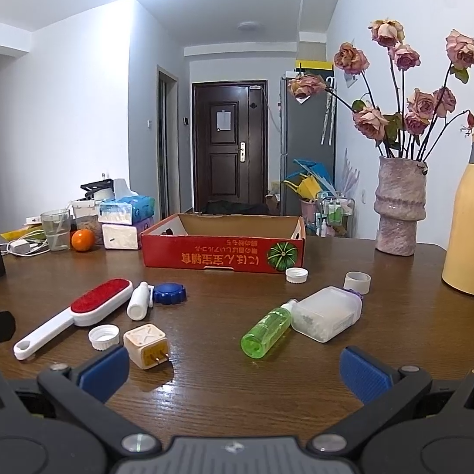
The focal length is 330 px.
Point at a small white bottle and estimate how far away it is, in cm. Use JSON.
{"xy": [139, 301], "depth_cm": 45.7}
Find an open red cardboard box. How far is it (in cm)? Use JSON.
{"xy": [222, 253], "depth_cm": 63.0}
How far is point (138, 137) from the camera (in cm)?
302.8
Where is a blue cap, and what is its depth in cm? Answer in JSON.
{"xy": [170, 292], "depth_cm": 50.7}
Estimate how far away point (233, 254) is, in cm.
62.6
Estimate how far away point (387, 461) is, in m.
0.048
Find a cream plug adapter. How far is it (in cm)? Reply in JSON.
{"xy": [146, 345], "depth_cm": 34.2}
